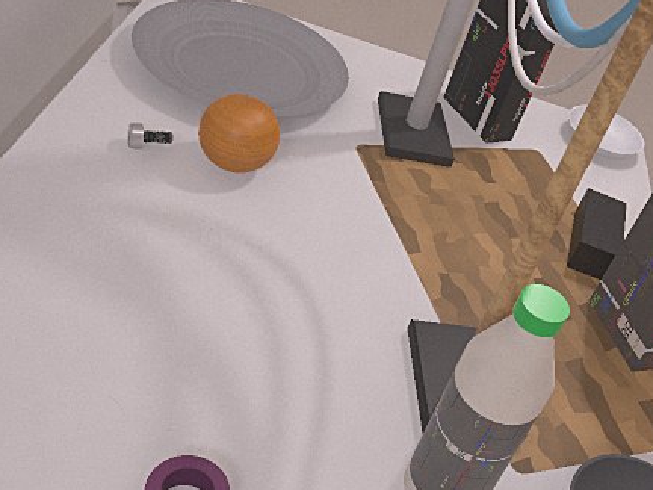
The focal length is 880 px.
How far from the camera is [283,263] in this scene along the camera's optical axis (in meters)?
0.748

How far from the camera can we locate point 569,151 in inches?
21.16

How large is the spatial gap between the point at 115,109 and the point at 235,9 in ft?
0.772

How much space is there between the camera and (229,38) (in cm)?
99.3

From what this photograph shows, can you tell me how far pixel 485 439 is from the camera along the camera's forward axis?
53.2cm

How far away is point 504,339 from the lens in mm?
507

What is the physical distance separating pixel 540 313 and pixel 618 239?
1.252 feet

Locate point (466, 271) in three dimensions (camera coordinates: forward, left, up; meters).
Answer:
(0.795, -0.128, -0.024)

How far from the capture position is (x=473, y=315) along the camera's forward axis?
754mm

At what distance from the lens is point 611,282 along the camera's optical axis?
2.527ft

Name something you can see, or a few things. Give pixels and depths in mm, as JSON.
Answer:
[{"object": "box", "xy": [596, 233], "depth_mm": 828}, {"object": "bottle", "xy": [487, 410], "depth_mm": 518}, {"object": "plate", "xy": [239, 55], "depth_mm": 972}]

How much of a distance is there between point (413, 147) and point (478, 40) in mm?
155

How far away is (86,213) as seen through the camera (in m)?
0.739

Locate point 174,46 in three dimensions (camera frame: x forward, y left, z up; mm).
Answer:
(949, 159, 210)
